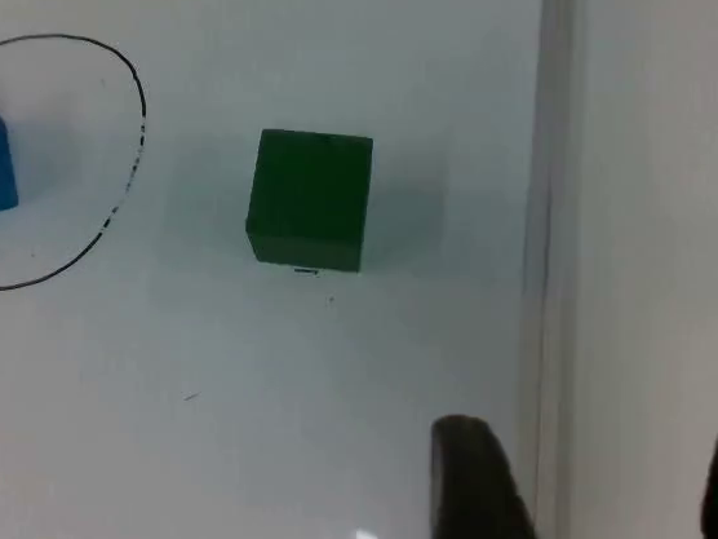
### Someone directly in front of the camera, looking back at it, wants to face the circle at pixel (137, 141). Should they turn left or right?
Options: right | left
right

### To shrink the gap between the circle at pixel (137, 141) and the green cube at pixel (310, 198), which way in the picture should the circle at pixel (137, 141) be slid, left or right?
Options: right | left
right

